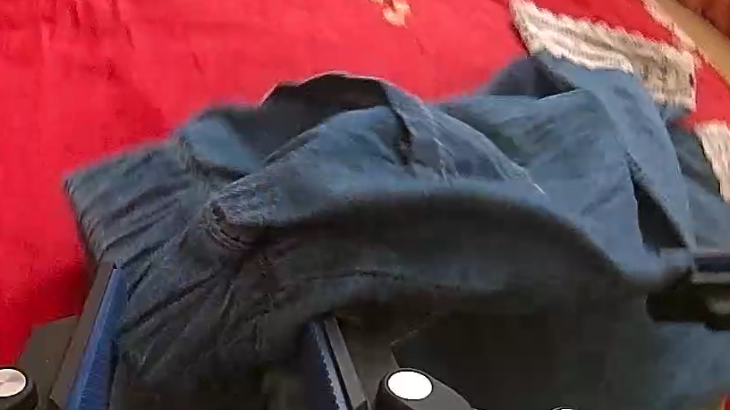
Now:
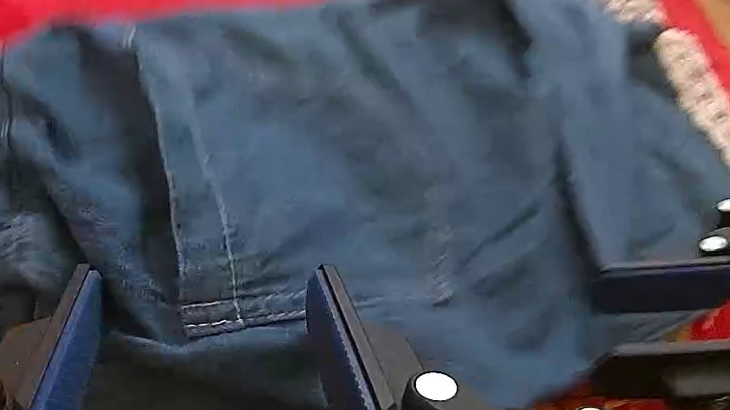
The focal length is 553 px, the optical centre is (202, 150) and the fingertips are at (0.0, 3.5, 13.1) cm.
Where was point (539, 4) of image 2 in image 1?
[590, 84]
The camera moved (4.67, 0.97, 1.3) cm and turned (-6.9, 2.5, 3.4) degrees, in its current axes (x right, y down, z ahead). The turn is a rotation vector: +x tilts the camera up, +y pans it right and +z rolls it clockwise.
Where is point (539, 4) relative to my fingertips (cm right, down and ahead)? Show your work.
Match in image 1: (590, 84)
Lens distortion: too large to triangulate
Depth ~ 26.6 cm
Right of the camera ~ 19.3 cm
Down from the camera ~ -8.4 cm
From the fingertips = (right, down, depth) - fingertips = (19.3, -8.4, 26.6) - (0.0, 3.5, 13.1) = (19.3, -11.9, 13.5) cm
Would the fingertips close on that exact spot? no
